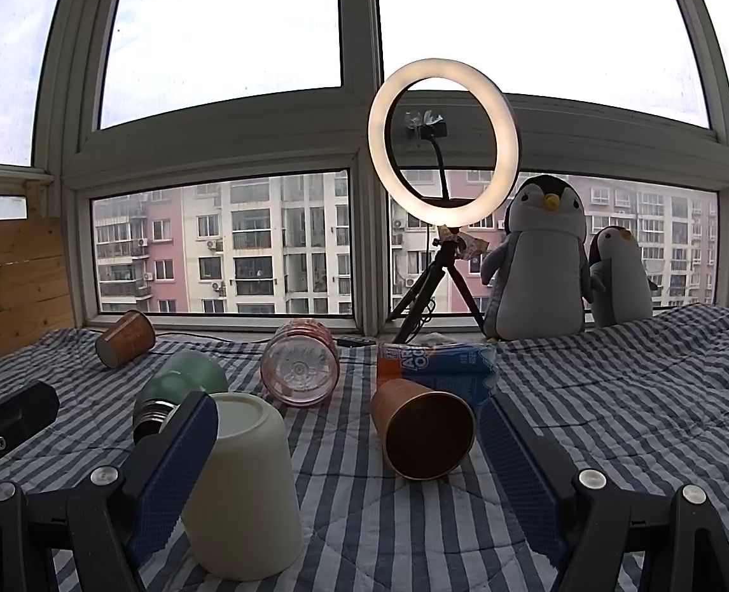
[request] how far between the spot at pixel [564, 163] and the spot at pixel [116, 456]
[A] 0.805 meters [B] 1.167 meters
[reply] A
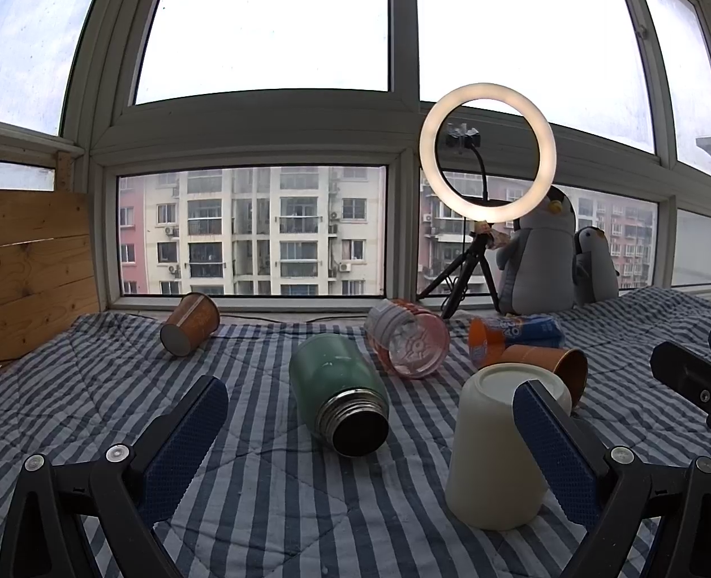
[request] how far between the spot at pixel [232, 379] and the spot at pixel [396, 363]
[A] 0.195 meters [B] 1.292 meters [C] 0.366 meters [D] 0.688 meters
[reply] A
